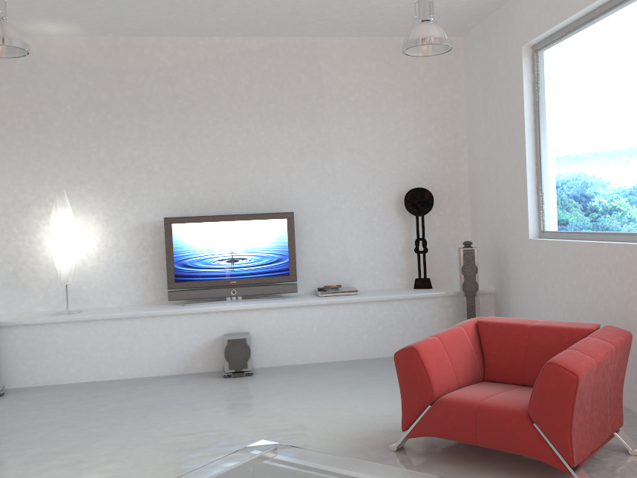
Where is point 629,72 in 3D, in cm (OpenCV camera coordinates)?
(225, -121, 469)

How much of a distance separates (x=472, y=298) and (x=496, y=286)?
0.45 metres

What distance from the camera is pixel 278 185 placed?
287 inches

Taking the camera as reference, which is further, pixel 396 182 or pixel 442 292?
pixel 396 182

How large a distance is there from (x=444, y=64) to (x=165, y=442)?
516 cm

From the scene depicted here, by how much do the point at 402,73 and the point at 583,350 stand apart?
15.3 ft

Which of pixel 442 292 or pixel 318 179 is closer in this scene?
pixel 442 292

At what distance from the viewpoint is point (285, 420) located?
4.88 metres

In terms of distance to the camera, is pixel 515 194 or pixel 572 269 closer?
pixel 572 269

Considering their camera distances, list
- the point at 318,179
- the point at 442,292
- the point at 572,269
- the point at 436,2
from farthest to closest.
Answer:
the point at 318,179
the point at 442,292
the point at 436,2
the point at 572,269

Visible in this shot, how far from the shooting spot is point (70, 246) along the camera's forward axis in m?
6.67

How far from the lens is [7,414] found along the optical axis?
5461mm

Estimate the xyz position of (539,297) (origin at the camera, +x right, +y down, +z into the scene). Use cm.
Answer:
(203, 54, 599)

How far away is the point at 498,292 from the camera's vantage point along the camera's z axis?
690 cm

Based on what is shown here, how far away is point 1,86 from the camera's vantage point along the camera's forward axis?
6.88 meters

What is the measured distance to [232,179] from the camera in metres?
7.22

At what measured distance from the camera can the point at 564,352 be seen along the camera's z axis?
3.51 meters

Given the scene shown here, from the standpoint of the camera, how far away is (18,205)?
6928mm

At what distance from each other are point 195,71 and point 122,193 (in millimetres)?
1526

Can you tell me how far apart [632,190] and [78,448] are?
4.30m

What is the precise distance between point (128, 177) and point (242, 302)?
1816 millimetres

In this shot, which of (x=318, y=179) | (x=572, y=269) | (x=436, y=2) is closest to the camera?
(x=572, y=269)

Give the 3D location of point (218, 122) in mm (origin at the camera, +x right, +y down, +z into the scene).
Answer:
(-1082, -1270, 7188)
